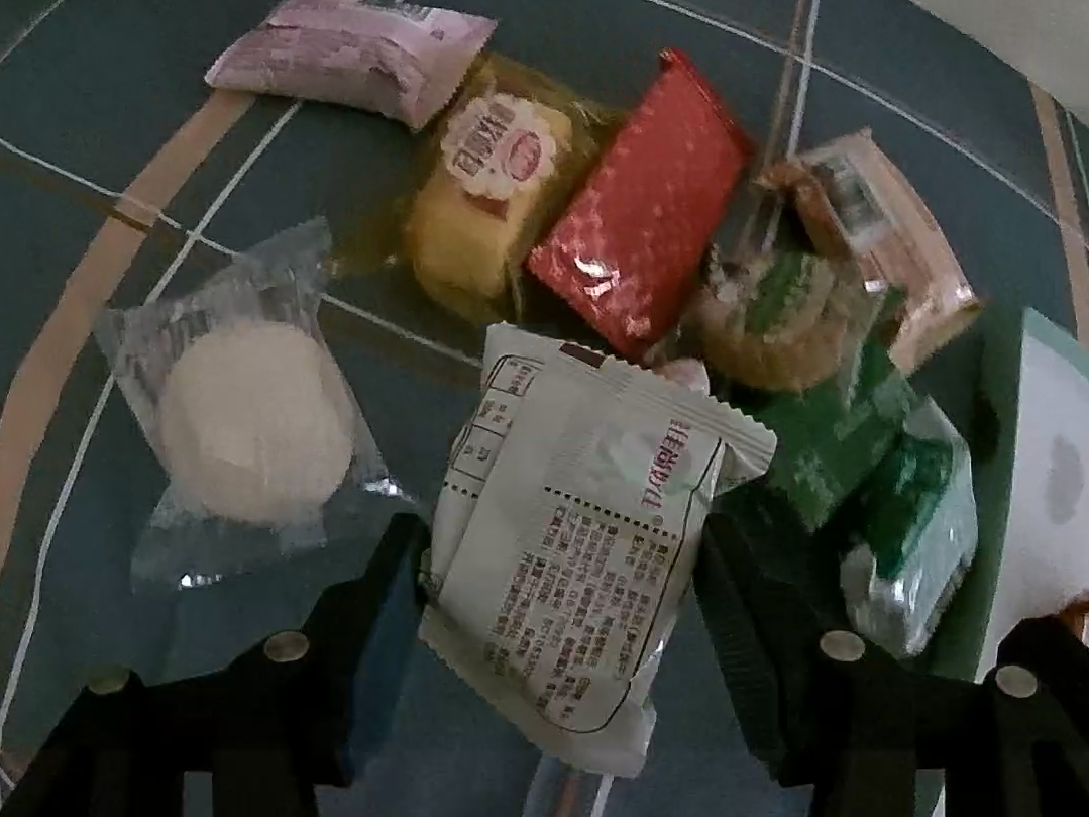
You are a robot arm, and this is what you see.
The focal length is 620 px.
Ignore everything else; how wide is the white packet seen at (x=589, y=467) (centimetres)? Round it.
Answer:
Maybe 5 centimetres.
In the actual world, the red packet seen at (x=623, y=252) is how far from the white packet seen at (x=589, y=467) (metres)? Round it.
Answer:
Around 0.10 metres, point to point.
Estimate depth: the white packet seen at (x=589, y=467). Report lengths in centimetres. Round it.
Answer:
11 centimetres.
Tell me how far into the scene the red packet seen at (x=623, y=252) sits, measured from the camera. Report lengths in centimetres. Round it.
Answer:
I'd say 20 centimetres.
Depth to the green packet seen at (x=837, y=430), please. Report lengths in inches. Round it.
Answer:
About 7 inches from the camera.
